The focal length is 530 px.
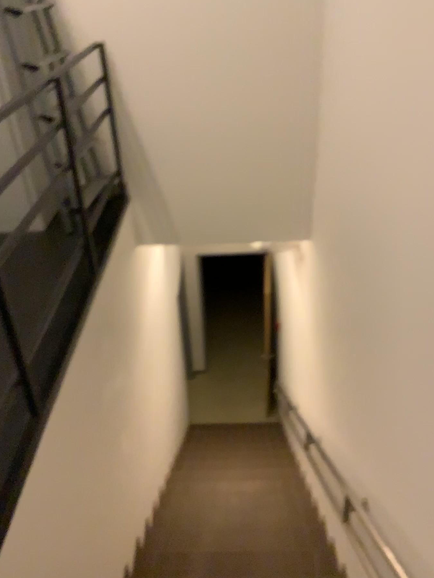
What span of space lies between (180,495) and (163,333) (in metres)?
1.46

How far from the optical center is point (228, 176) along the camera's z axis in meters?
3.34

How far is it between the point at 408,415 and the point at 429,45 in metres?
1.03

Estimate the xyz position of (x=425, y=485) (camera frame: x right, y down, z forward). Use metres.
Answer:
(0.58, 0.54, 1.45)

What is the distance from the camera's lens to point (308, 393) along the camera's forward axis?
366 centimetres

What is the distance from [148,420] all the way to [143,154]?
6.32 feet

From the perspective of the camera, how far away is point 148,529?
3419 millimetres

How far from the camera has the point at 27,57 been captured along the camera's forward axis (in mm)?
2853

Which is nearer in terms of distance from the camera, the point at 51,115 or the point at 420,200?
the point at 420,200

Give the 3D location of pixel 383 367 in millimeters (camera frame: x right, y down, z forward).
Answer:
(580, 272, 1822)

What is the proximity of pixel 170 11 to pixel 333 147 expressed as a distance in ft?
3.94

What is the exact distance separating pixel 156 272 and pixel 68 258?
82.4 inches

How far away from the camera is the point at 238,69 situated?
2.99 meters

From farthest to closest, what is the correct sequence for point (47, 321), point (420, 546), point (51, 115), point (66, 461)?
point (51, 115)
point (47, 321)
point (66, 461)
point (420, 546)

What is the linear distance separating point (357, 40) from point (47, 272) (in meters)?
1.69

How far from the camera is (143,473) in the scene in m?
3.55

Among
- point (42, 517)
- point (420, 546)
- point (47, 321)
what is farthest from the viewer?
point (47, 321)

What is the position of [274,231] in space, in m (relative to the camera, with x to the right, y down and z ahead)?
(0.39, -0.39, 3.52)

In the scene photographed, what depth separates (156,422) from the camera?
4.19 m

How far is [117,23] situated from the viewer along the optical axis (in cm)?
287

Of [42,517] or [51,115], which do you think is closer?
[42,517]

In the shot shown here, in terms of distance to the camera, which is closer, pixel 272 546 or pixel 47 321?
pixel 47 321

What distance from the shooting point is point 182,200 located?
3.43 metres
